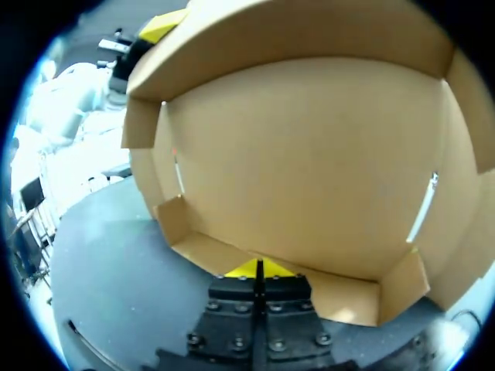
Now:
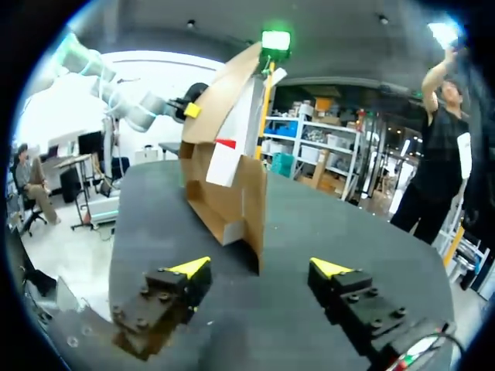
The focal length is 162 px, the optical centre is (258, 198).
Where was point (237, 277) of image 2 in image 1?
out of view
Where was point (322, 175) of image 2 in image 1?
hidden
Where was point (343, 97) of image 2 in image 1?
hidden
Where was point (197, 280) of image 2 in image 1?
on the gripper
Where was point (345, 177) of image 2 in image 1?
hidden
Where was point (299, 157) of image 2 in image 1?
hidden
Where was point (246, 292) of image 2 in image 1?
out of view
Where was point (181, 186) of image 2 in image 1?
[142, 218]
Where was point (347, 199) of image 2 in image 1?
hidden
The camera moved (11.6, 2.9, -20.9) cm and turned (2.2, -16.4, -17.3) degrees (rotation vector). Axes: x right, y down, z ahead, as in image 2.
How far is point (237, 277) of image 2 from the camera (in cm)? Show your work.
Match in image 1: out of view, so can't triangulate
Estimated depth ~ 18.7 cm
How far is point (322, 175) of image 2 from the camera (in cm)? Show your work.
Match in image 1: hidden, so can't triangulate
Estimated depth ~ 259.6 cm
